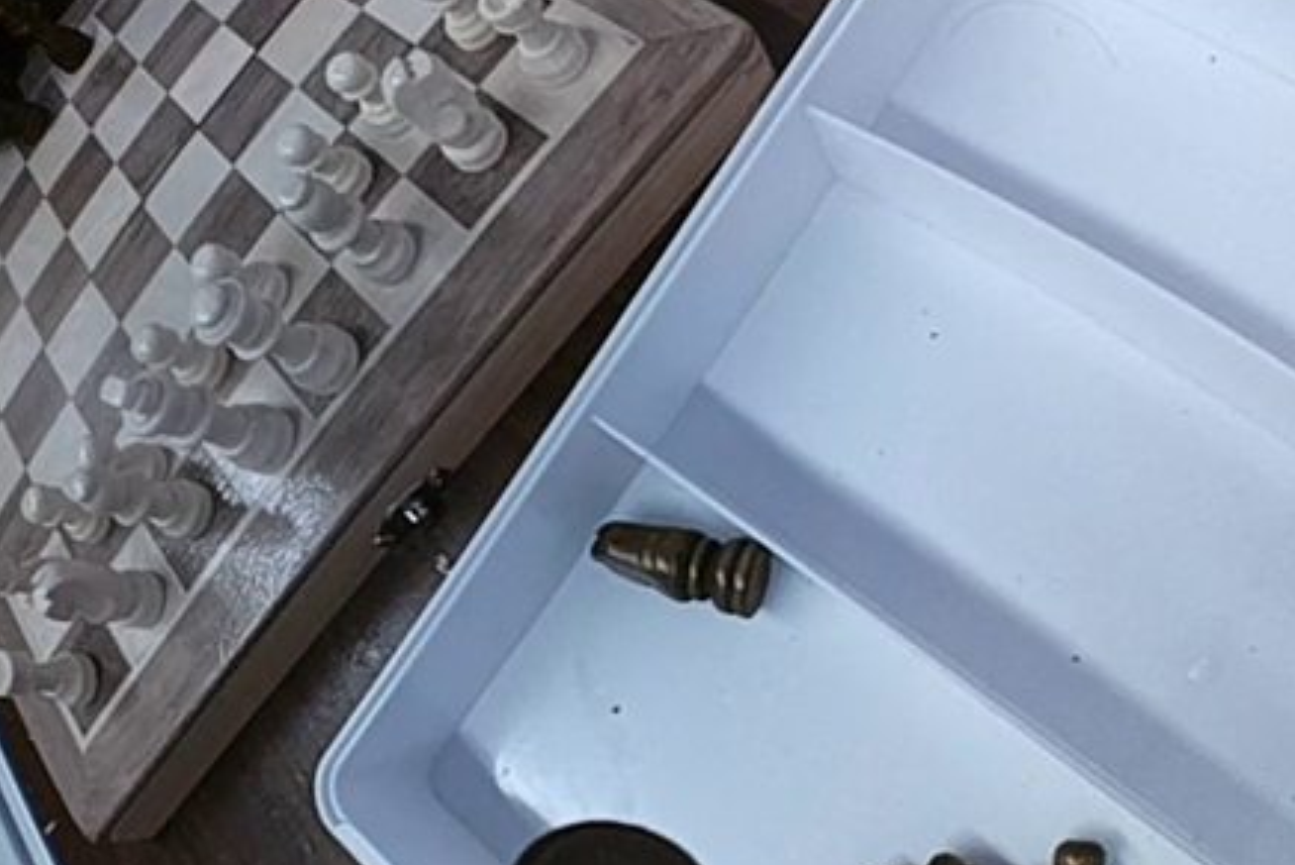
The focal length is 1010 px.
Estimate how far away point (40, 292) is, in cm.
32.2
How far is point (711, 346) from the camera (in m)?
0.225
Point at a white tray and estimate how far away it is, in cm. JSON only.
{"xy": [1070, 319], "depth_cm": 19.6}
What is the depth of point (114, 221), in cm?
31.0
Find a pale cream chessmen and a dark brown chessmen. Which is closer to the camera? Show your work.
Pale cream chessmen: pixel (556, 52), depth ~ 23.2 cm
Dark brown chessmen: pixel (687, 566), depth ~ 20.7 cm
Depths: 20.7 < 23.2
Answer: dark brown chessmen
